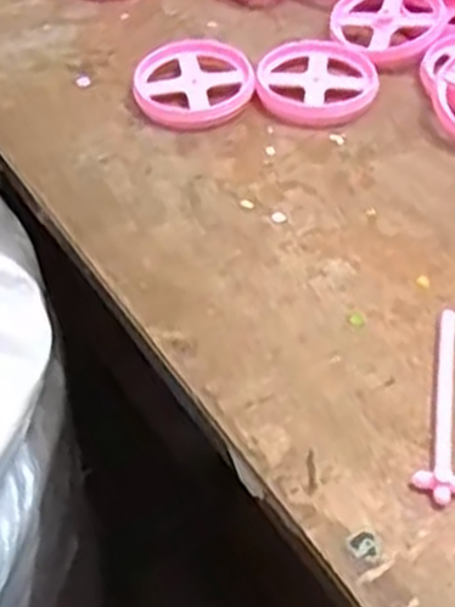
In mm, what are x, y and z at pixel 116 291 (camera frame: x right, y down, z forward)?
(-49, -6, 413)

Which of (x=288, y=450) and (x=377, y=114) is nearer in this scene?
(x=288, y=450)

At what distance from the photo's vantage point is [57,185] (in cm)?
46.8

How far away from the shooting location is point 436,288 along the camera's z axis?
41.1 centimetres

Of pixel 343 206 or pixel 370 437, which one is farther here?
pixel 343 206

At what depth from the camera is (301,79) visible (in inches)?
19.89

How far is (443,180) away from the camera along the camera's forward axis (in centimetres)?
46.2

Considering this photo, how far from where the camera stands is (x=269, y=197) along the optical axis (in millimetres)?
451

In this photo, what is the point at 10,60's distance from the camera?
1.779 ft

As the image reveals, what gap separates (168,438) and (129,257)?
597 millimetres

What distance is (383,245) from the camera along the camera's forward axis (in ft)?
1.41

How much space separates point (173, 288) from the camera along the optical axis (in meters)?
0.41

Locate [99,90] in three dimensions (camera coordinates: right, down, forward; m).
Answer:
(-0.072, -0.119, 0.517)

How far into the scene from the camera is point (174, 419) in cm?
101.0

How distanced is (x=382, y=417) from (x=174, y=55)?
250mm

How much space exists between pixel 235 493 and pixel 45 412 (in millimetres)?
504

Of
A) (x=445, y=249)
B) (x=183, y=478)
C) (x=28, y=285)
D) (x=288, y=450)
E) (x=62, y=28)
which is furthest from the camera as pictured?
(x=183, y=478)

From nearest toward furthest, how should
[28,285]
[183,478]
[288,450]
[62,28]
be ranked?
[288,450]
[28,285]
[62,28]
[183,478]

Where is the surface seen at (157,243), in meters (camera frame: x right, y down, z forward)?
(-0.032, -0.027, 0.432)

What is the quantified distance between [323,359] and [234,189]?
11.0cm

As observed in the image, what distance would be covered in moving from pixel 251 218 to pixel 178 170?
0.05 metres

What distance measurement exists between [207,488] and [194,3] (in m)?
0.54
